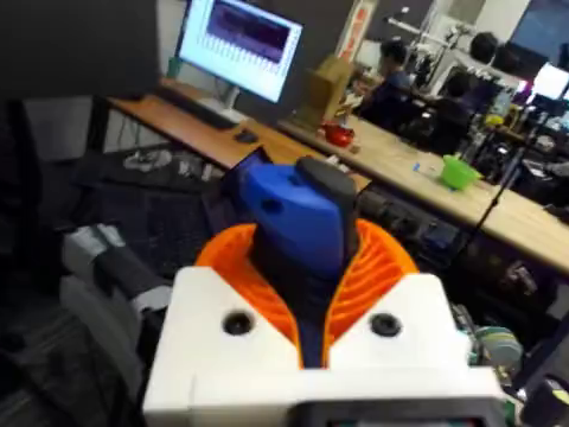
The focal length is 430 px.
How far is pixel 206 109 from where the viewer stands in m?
2.091

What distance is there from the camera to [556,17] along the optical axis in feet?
18.669

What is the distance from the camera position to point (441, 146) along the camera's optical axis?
12.766 ft

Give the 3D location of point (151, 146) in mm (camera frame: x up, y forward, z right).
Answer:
(512, 3340, -1013)

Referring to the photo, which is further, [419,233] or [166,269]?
[419,233]

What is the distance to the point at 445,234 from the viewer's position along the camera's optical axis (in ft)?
10.476

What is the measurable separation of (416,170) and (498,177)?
0.717 metres

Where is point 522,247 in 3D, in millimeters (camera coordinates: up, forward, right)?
(-160, 2006, 1122)

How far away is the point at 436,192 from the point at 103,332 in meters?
2.002

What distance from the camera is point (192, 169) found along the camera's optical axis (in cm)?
320.3

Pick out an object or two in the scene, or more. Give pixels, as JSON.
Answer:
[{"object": "screwdriver", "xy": [296, 220]}]

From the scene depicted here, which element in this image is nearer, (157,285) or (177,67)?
(157,285)

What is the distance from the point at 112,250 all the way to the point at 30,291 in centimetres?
169.6

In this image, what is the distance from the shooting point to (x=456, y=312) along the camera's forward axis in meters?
1.156

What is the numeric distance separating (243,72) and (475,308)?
5.363ft

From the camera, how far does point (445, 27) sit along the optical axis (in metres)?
5.454

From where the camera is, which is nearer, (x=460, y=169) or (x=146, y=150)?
(x=460, y=169)

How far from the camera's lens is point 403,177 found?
228.7 centimetres
